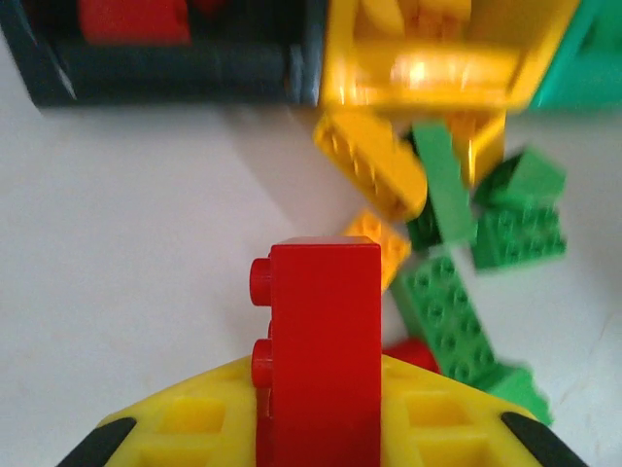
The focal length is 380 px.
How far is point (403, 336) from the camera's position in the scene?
8.03 inches

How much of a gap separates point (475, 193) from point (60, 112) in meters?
0.224

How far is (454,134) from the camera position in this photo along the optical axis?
0.204 m

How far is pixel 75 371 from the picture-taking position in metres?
0.167

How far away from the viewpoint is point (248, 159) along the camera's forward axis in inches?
7.91

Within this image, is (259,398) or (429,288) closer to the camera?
(259,398)

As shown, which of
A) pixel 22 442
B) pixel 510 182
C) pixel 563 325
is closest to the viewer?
pixel 22 442

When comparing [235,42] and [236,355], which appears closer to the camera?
[235,42]

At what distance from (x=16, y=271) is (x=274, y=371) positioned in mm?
159

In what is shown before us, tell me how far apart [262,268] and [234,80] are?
12.2cm

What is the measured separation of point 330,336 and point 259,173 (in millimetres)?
144

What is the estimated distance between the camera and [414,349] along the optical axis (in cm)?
18.8

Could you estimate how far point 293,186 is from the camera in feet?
0.669

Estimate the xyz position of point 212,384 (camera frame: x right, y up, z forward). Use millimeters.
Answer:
(-20, -30, 76)

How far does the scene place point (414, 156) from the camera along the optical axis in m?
0.192

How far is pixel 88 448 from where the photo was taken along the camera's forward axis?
0.056 m

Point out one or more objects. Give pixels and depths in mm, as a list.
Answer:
- glossy red brick (324,341): 69 mm
- yellow bin (437,73): 188 mm

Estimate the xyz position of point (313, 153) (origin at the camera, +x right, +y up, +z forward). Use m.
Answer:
(0.001, 0.044, 0.210)
